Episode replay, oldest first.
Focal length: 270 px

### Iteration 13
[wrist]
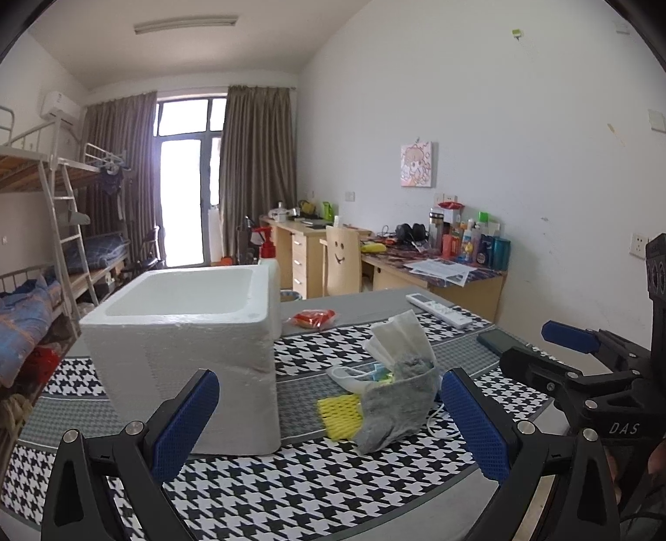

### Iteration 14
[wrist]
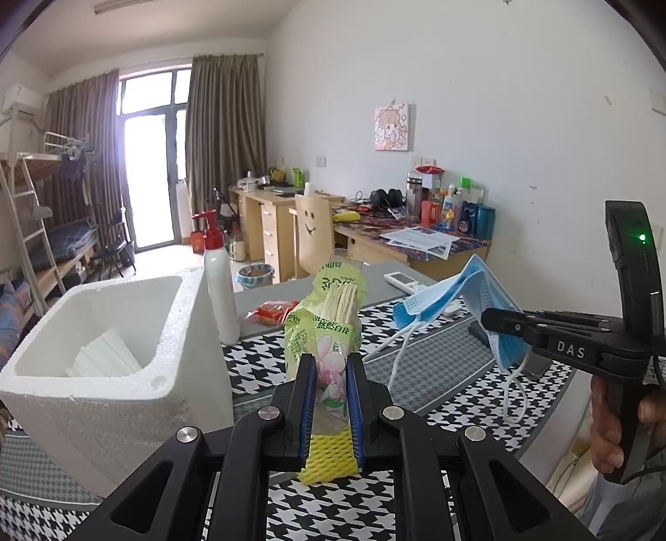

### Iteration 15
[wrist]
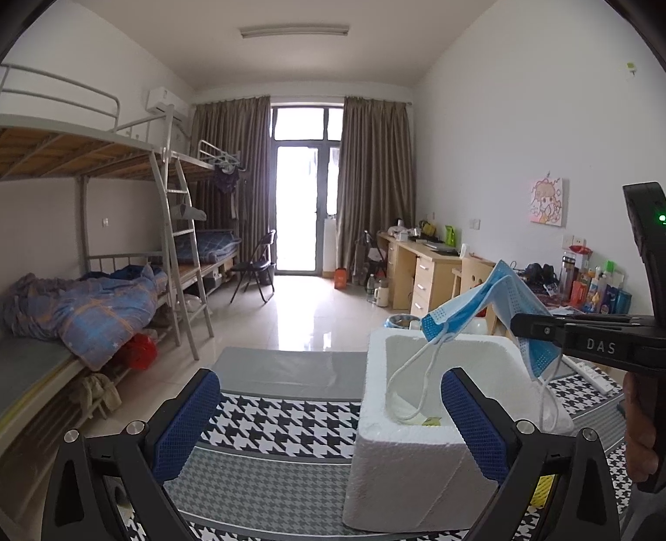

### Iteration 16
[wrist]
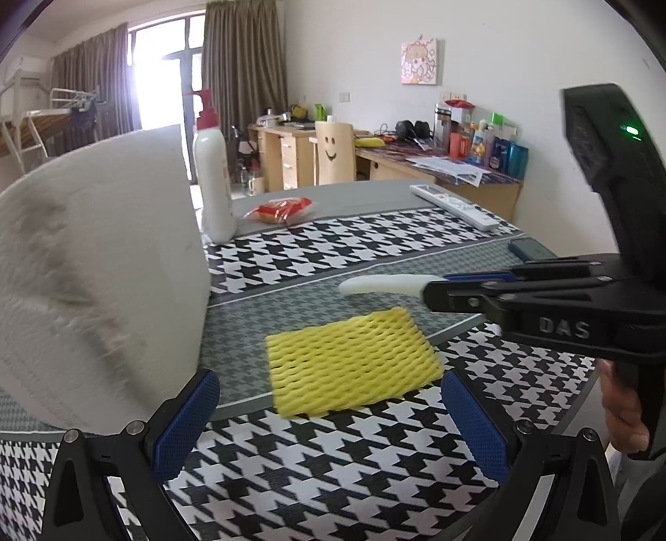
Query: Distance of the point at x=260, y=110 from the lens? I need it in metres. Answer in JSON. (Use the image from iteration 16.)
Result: {"estimate_m": 3.11}
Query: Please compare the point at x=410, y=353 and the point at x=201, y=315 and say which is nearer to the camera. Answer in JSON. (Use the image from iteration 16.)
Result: {"estimate": "point at x=410, y=353"}
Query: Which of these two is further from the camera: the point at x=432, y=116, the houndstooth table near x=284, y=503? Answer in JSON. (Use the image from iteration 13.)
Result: {"estimate": "point at x=432, y=116"}
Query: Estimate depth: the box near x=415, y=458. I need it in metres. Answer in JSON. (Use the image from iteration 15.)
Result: {"estimate_m": 0.14}
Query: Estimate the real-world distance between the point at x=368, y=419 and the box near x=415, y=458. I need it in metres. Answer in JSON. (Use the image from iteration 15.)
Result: {"estimate_m": 0.04}
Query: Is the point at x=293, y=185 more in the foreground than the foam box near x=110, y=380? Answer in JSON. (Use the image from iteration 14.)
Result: {"estimate": false}
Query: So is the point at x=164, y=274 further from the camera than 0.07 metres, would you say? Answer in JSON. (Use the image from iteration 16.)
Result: {"estimate": true}
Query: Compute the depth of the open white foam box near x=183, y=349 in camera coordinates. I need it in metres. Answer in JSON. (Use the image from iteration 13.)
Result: {"estimate_m": 0.18}
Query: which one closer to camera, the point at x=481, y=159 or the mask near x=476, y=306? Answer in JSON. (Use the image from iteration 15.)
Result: {"estimate": "mask near x=476, y=306"}
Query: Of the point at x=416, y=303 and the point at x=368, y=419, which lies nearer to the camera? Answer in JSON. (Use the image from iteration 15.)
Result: {"estimate": "point at x=368, y=419"}
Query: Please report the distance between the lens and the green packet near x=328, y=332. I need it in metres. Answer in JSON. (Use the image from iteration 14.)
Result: {"estimate_m": 0.12}
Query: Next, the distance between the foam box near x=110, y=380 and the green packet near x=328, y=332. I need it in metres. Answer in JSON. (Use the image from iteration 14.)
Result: {"estimate_m": 0.12}
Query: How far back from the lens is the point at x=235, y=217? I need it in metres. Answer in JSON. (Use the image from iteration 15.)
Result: {"estimate_m": 3.26}
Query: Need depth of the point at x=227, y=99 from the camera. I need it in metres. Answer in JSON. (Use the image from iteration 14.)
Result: {"estimate_m": 2.98}
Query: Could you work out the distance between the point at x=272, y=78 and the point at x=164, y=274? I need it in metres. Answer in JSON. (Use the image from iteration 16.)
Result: {"estimate_m": 3.88}
